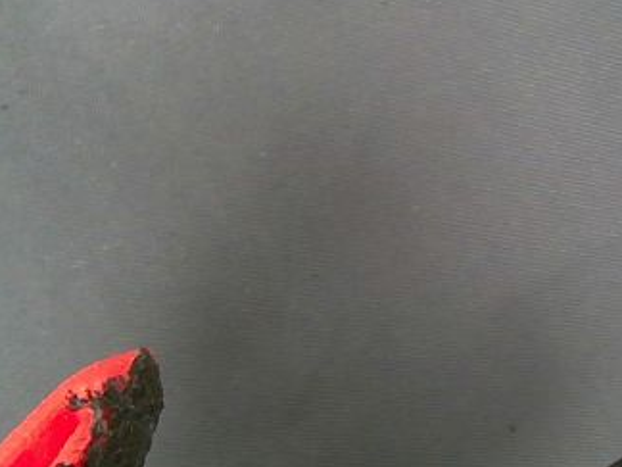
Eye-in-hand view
What's the distance to the spot at (x=315, y=147) from the camera position? I need it in meters. Roughly is fine. Answer: About 0.18 m
how far is it the spot at (x=605, y=277) to the spot at (x=95, y=125)
I need it in meters. Roughly is fine. Answer: About 0.13 m
Work out how far the spot at (x=233, y=454) is from the camera's viewpoint. I need it in meters. Roughly is fine. Answer: About 0.19 m
Give me the depth of the spot at (x=430, y=85). I need it in meters. Roughly is fine. Answer: About 0.18 m
camera to the spot at (x=471, y=425) longer than camera to the spot at (x=95, y=125)? Answer: Yes
How far does the spot at (x=605, y=277) lie from the point of view of this shot? I need it in meters. Roughly is fine. Answer: About 0.20 m
Can you estimate how far the spot at (x=233, y=454) is from the spot at (x=429, y=431)? I need it in meters. Roughly is fine. Answer: About 0.05 m
please estimate depth for the spot at (x=429, y=431)
I need it in meters. Roughly is fine. Answer: About 0.19 m
